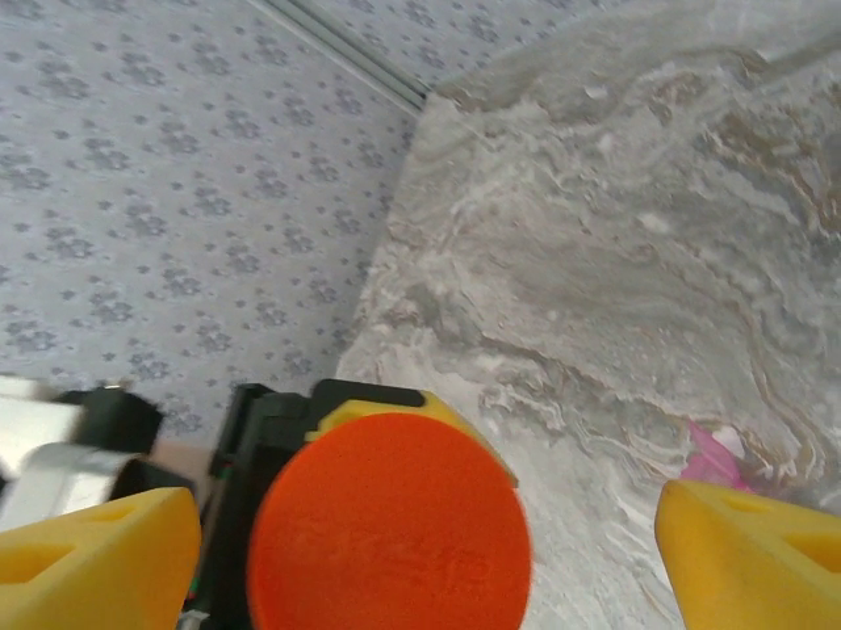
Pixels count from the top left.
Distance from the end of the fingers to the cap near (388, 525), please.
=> 0.008 metres
